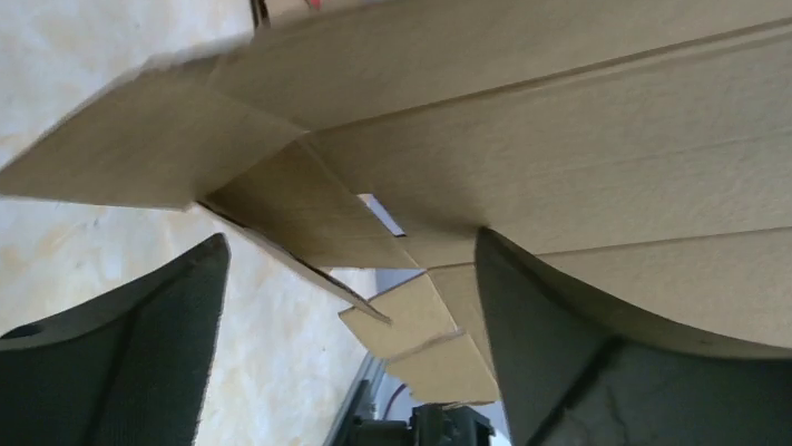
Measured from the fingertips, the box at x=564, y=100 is 75 mm away.
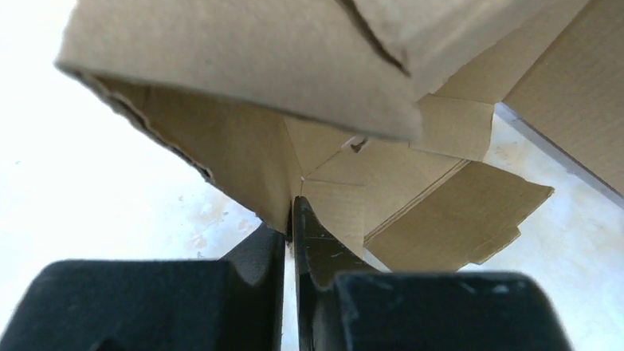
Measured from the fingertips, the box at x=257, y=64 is 105 mm away.
